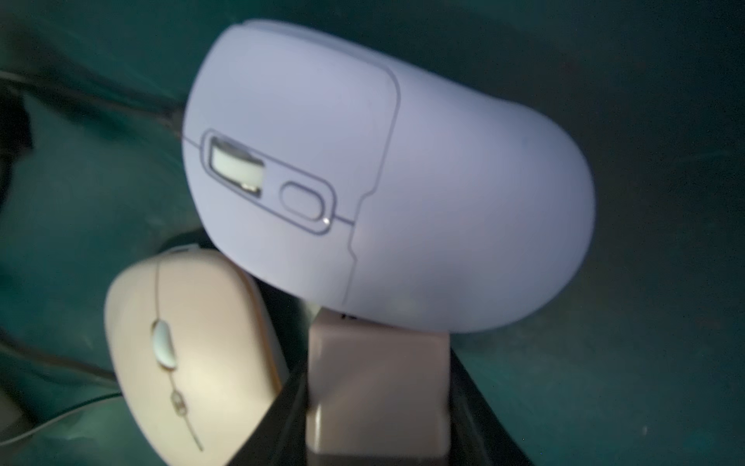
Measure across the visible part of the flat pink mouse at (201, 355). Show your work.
Actual span ≈ 5.5 cm
Edges: (120, 387), (273, 328)
Apparent span = √((273 − 120)² + (387 − 328)²) = 164 px
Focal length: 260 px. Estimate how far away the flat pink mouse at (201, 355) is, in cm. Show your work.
Depth = focal length × actual span / apparent span = 260 × 5.5 / 164 = 8.7 cm
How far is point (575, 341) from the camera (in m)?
0.095
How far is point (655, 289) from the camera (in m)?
0.087
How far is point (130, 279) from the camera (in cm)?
8.5
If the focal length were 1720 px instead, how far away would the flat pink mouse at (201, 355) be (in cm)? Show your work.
Depth = focal length × actual span / apparent span = 1720 × 5.5 / 164 = 57.7 cm
